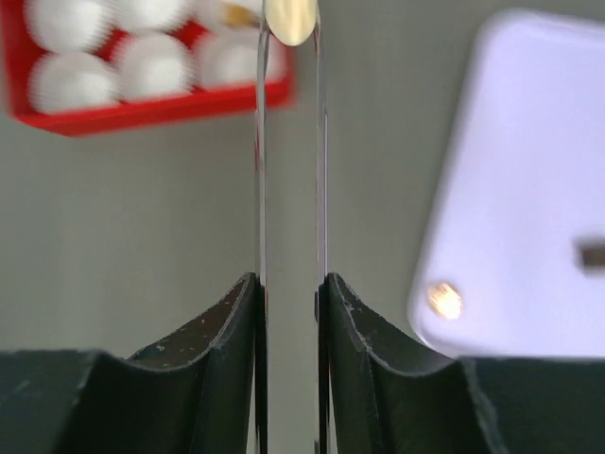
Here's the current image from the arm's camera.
**Question:** Say someone nudges the paper cup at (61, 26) straight toward the middle of the picture. Would it slide left or right? Answer in JSON.
**Answer:** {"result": "right"}

**Question:** Looking at a transparency of this image from its reverse side, is the paper cup to the left or right? Answer in JSON.
**Answer:** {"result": "right"}

**Question:** To drag the red tray at (22, 52) toward the centre of the photo, which way should it be pulled, left or right? Answer in JSON.
**Answer:** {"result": "right"}

